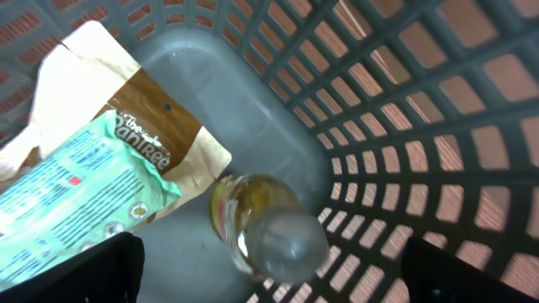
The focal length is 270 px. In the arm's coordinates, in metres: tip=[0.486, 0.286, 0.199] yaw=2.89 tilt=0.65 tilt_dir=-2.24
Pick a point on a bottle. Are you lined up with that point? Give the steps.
Bottle: at (272, 235)
Going straight down, the gripper lands at: (257, 241)
Offset right in the picture ≈ 0.006 m
Offset up in the picture ≈ 0.002 m
Picture right, in the arm's axes = (cos(yaw), sin(yaw)) = (cos(2.89), sin(2.89)) = (-0.969, 0.249)
Picture up, in the arm's axes = (-sin(yaw), cos(yaw)) = (-0.249, -0.969)
Move = offset right * picture right + offset up * picture up = 0.006 * (-0.969, 0.249) + 0.002 * (-0.249, -0.969) = (-0.006, 0.000) m
New position = tip + move = (0.486, 0.286) + (-0.006, 0.000) = (0.480, 0.286) m
Length of the move = sqrt((-0.006)^2 + 0.000^2) = 0.006 m
Lined up (within 0.02 m)? 0.006 < 0.02, so yes
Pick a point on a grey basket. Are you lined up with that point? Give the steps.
Grey basket: at (376, 88)
Going straight down, the gripper lands at: (257, 241)
Offset right in the picture ≈ 0.089 m
Offset up in the picture ≈ 0.087 m
Picture right, in the arm's axes = (cos(yaw), sin(yaw)) = (cos(2.89), sin(2.89)) = (-0.969, 0.249)
Picture up, in the arm's axes = (-sin(yaw), cos(yaw)) = (-0.249, -0.969)
Move = offset right * picture right + offset up * picture up = 0.089 * (-0.969, 0.249) + 0.087 * (-0.249, -0.969) = (-0.108, -0.062) m
New position = tip + move = (0.486, 0.286) + (-0.108, -0.062) = (0.378, 0.224) m
Length of the move = sqrt((-0.108)^2 + (-0.062)^2) = 0.125 m
Lined up (within 0.02 m)? 0.125 >= 0.02, so no
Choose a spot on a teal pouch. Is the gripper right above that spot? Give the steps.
Teal pouch: at (94, 188)
Going straight down, the gripper lands at: (257, 241)
Offset right in the picture ≈ -0.086 m
Offset up in the picture ≈ 0.018 m
Picture right, in the arm's axes = (cos(yaw), sin(yaw)) = (cos(2.89), sin(2.89)) = (-0.969, 0.249)
Picture up, in the arm's axes = (-sin(yaw), cos(yaw)) = (-0.249, -0.969)
Move = offset right * picture right + offset up * picture up = -0.086 * (-0.969, 0.249) + 0.018 * (-0.249, -0.969) = (0.079, -0.039) m
New position = tip + move = (0.486, 0.286) + (0.079, -0.039) = (0.565, 0.247) m
Length of the move = sqrt(0.079^2 + (-0.039)^2) = 0.088 m
Lined up (within 0.02 m)? 0.088 >= 0.02, so no
